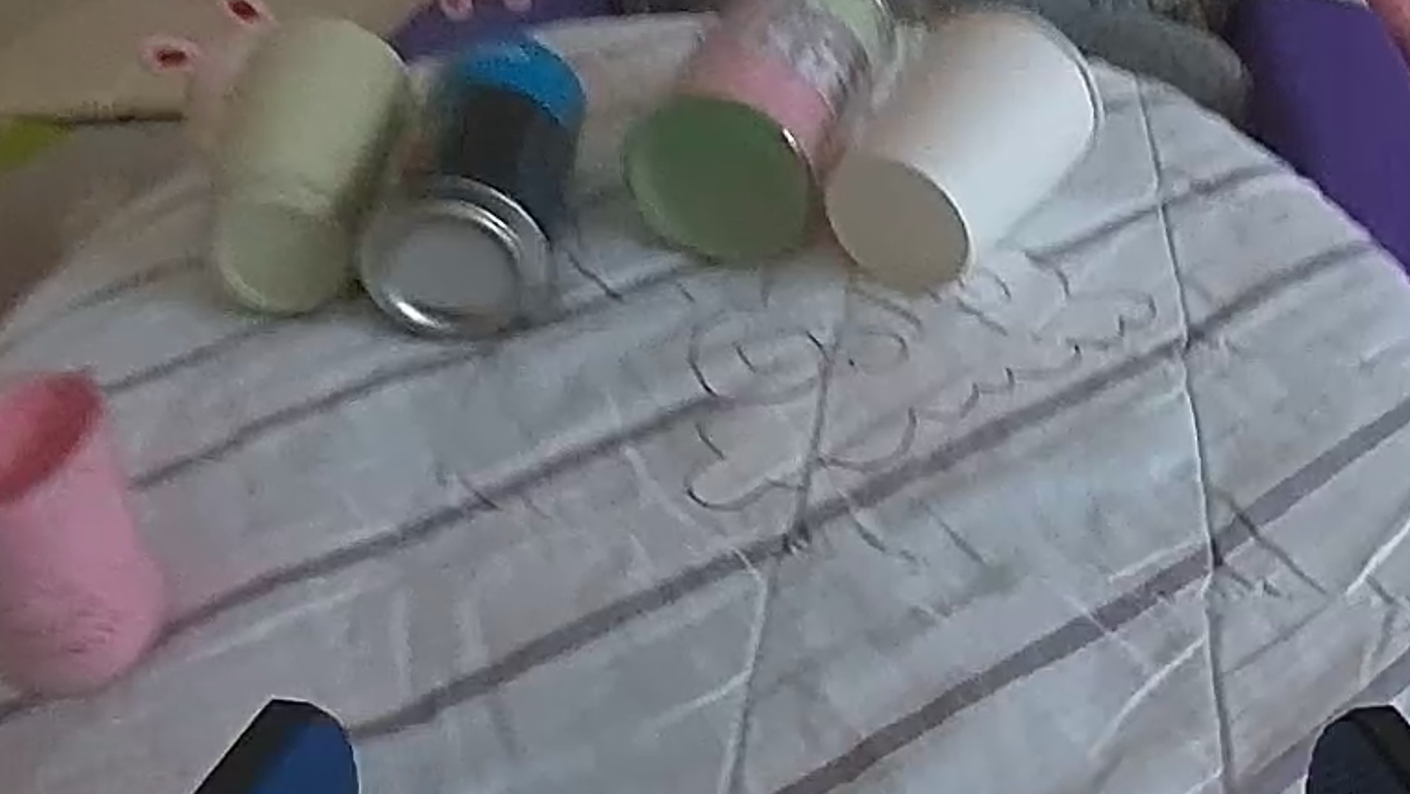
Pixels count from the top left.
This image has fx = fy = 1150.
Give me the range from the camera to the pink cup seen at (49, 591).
23.3 centimetres.
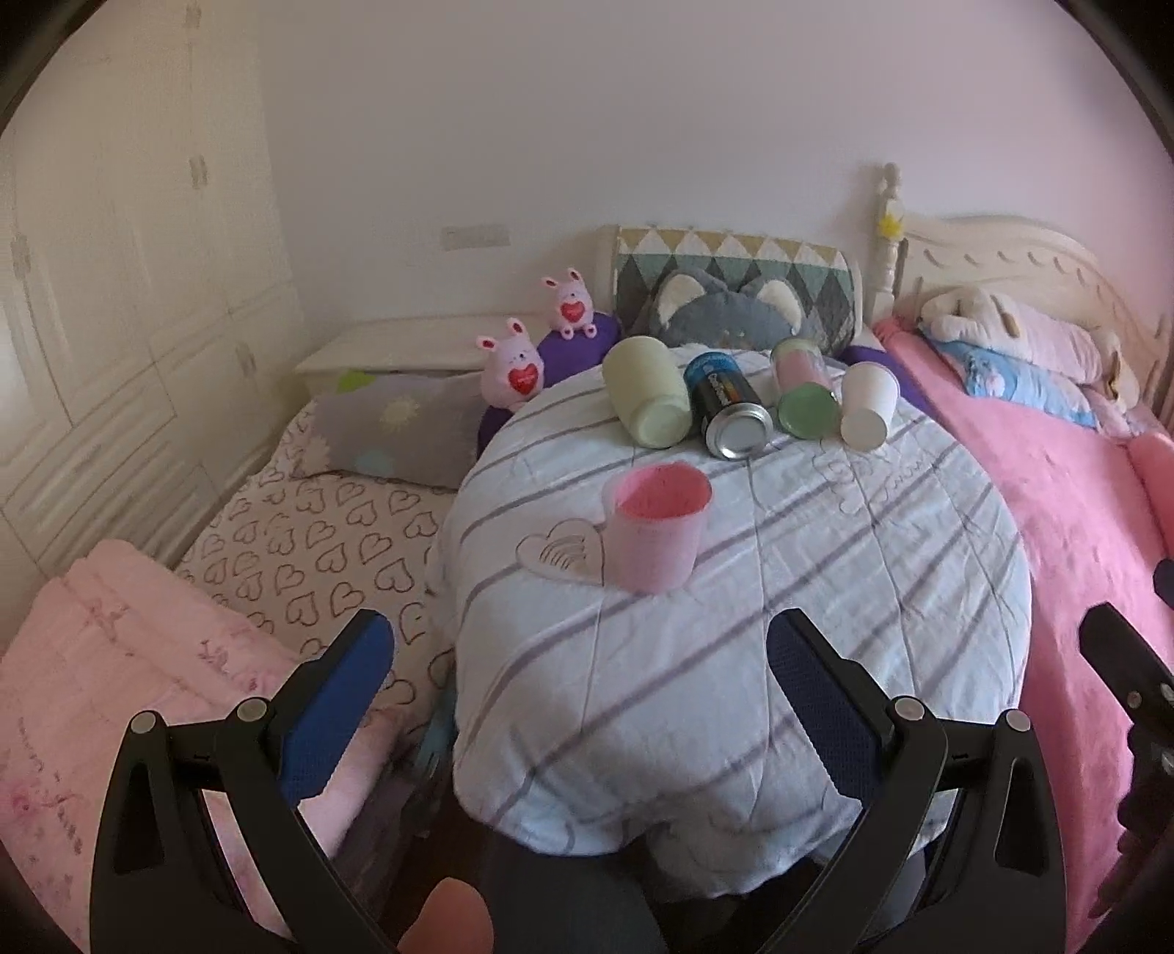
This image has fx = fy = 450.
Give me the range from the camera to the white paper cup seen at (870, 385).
39.6 centimetres.
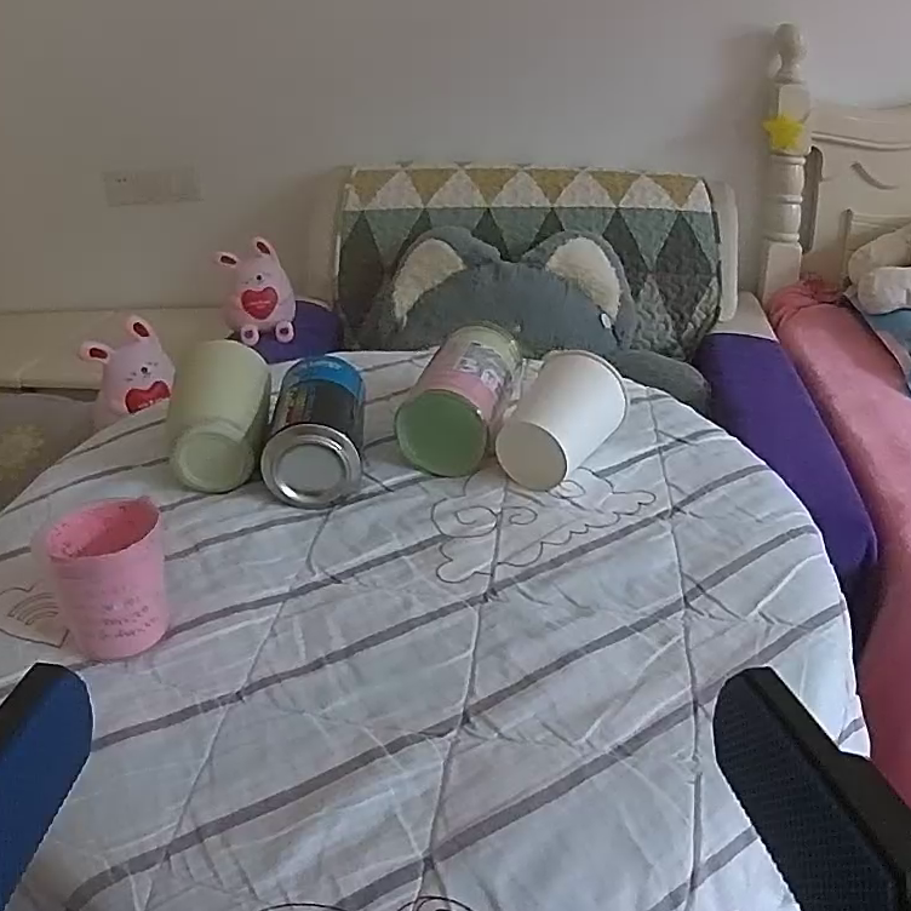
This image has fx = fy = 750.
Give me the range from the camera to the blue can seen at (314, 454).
47.2 centimetres.
